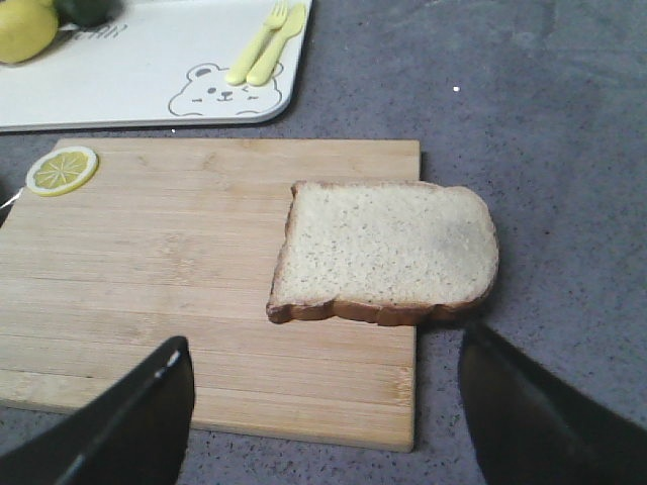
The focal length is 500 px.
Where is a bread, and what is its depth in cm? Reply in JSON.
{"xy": [387, 253], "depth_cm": 31.3}
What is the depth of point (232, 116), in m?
0.456
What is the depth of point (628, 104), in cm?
42.4
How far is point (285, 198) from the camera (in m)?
0.379
